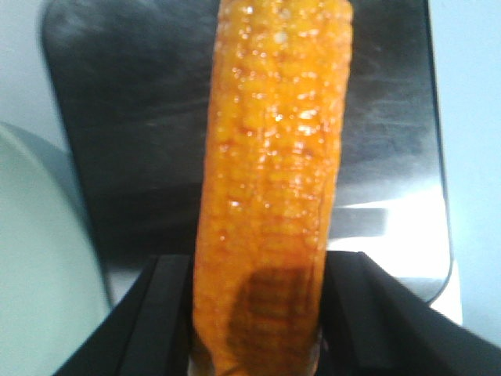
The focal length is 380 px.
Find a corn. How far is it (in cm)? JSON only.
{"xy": [282, 52], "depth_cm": 8.5}
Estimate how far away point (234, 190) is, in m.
0.09
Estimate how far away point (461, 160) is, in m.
0.18
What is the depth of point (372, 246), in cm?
14.8
